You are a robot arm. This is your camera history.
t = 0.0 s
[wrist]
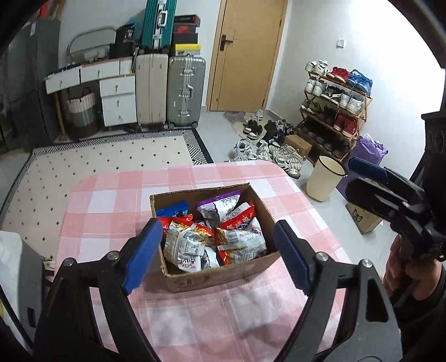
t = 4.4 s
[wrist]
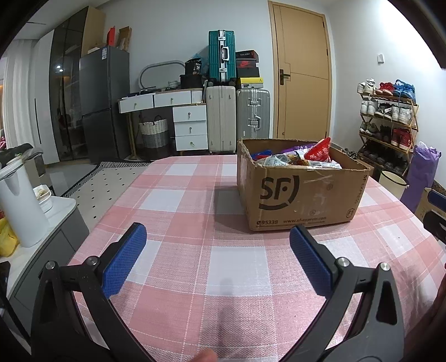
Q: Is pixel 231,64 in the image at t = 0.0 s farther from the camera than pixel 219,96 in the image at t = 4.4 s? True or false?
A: true
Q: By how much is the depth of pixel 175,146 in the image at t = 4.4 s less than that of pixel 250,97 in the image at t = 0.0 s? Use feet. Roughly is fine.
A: 2ft
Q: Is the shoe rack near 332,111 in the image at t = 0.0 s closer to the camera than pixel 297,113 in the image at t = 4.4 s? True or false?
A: true
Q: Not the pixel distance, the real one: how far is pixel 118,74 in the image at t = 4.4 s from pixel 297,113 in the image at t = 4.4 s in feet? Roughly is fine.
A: 11ft
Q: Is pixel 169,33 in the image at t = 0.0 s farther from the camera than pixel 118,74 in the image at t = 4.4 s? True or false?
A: false
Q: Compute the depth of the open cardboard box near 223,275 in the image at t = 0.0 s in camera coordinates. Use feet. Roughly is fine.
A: 1ft
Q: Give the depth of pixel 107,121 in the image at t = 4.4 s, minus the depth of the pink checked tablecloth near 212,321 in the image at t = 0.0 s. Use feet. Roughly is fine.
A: 6ft
